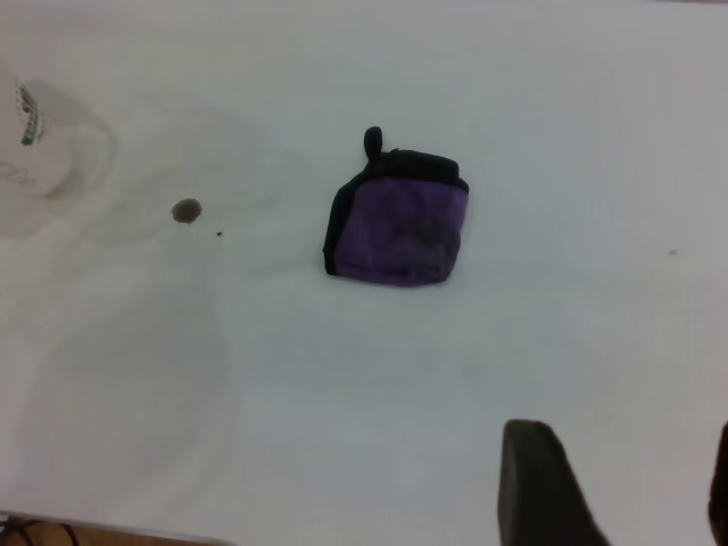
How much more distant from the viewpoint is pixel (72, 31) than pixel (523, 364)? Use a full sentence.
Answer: The front-to-back separation from pixel (523, 364) back to pixel (72, 31) is 22.7 cm.
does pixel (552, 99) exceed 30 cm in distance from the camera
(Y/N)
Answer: Y
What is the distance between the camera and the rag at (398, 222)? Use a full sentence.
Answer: The rag at (398, 222) has a depth from the camera of 55.2 cm.
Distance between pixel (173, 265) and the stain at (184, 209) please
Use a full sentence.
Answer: The straight-line distance between pixel (173, 265) and the stain at (184, 209) is 5.6 cm.
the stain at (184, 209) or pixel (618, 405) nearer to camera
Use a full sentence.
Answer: Checking the stain at (184, 209) against pixel (618, 405), the one with less depth is pixel (618, 405).
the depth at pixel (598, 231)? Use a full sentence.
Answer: In this image, the depth of pixel (598, 231) is roughly 55.4 cm.
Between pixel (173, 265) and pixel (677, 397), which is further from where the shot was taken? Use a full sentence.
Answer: From the camera's viewpoint, the farther of pixel (677, 397) and pixel (173, 265) is pixel (173, 265).
